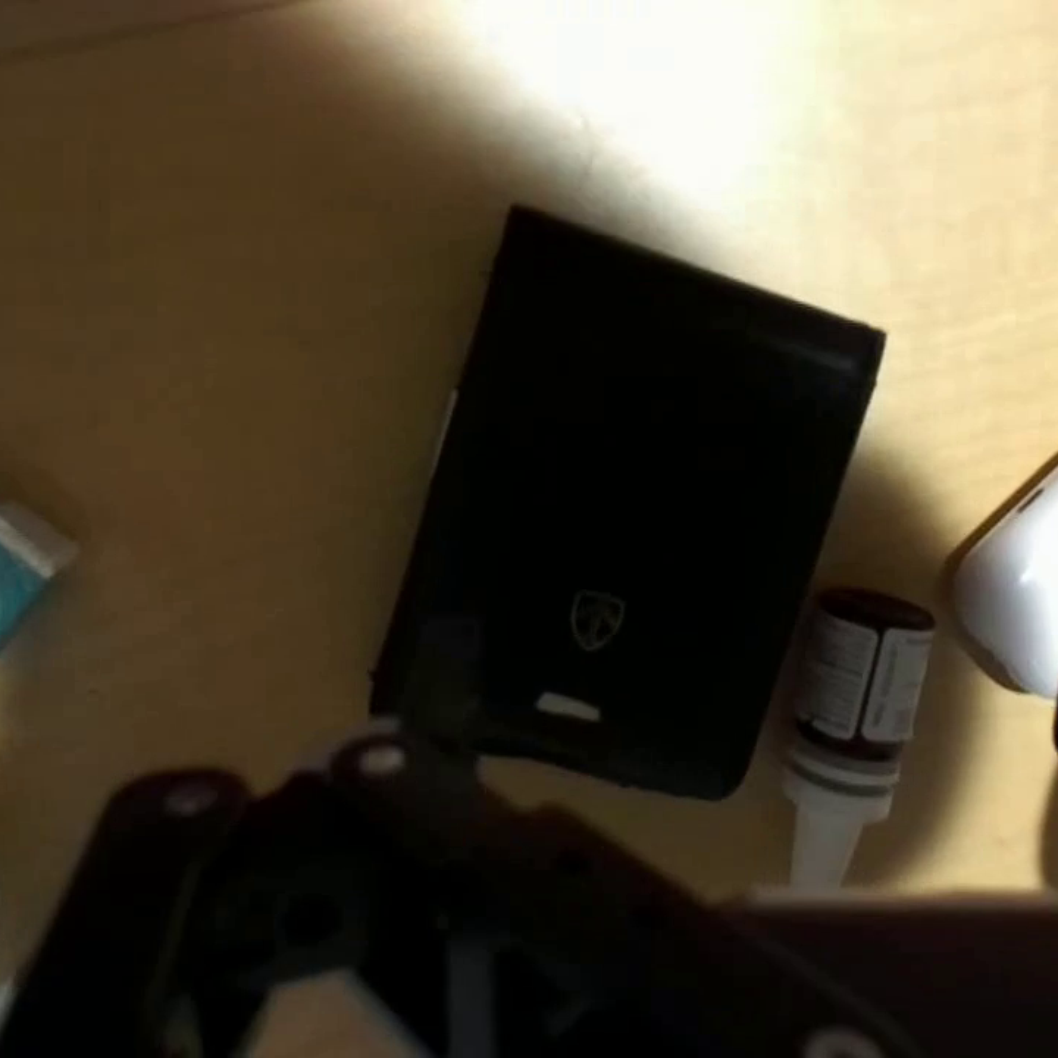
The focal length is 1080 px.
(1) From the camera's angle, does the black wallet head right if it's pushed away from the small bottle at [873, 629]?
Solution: no
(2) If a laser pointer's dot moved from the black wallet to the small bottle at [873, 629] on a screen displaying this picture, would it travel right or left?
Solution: right
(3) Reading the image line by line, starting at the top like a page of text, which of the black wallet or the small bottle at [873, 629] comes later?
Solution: the small bottle
